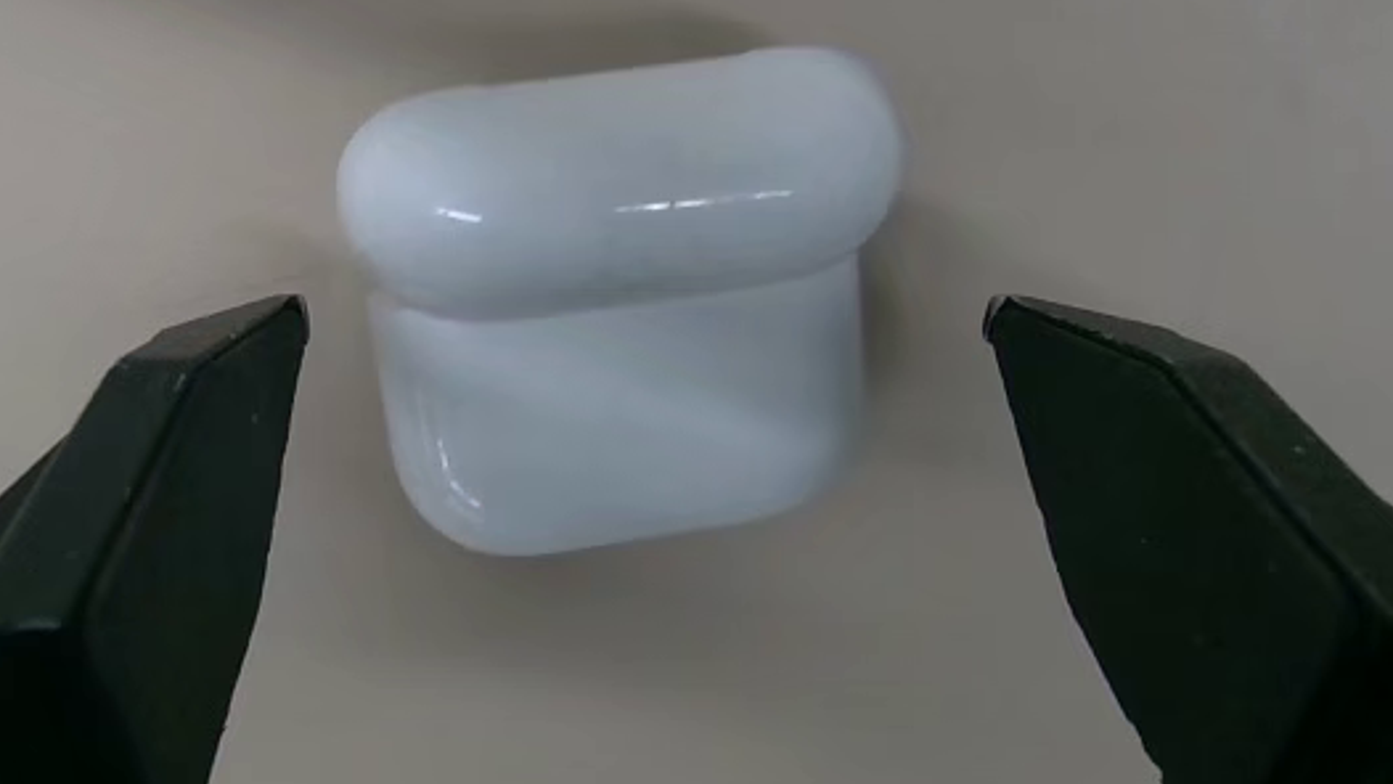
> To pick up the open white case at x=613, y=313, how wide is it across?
The true width of the open white case at x=613, y=313 is 1.9 inches.
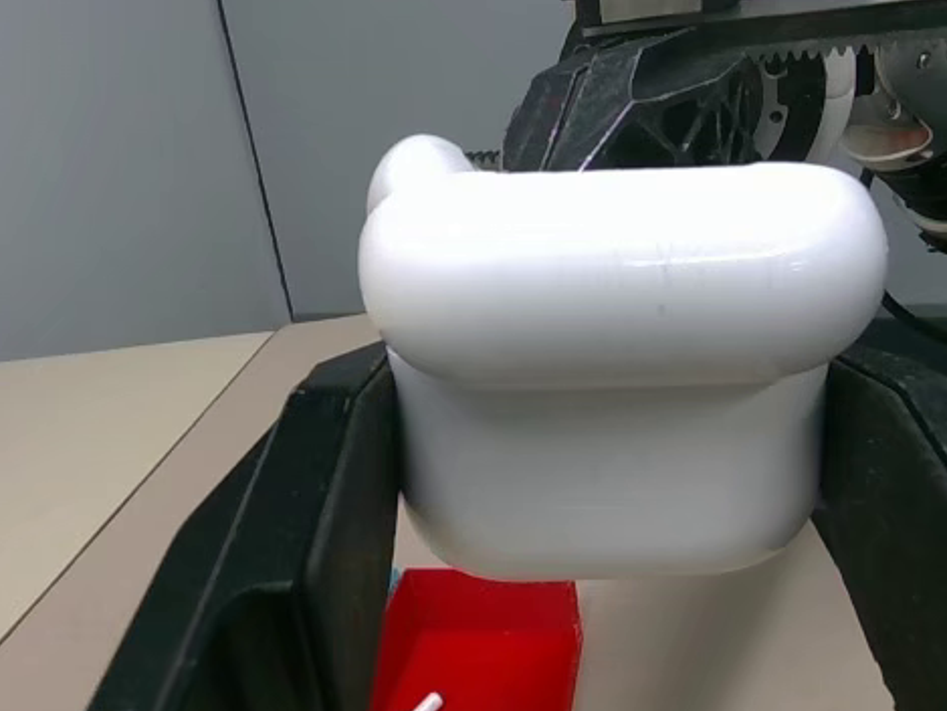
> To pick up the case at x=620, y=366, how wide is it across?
The true width of the case at x=620, y=366 is 1.8 inches.
